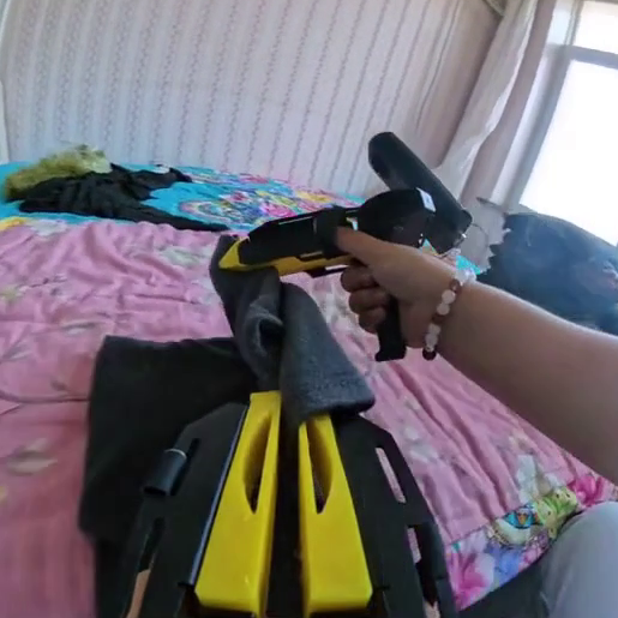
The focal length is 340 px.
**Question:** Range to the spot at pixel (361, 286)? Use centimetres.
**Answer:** 26.4

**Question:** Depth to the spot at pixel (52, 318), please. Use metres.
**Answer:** 0.376

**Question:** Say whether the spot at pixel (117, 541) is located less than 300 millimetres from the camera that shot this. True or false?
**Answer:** true

